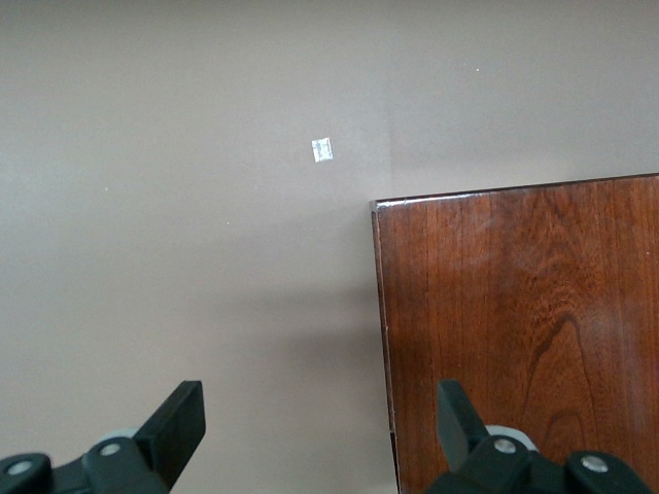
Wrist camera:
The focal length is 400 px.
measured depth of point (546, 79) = 51 cm.
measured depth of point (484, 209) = 33 cm.
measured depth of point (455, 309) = 35 cm.
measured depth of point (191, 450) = 14 cm.
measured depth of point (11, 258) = 58 cm.
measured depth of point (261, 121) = 54 cm.
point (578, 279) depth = 34 cm.
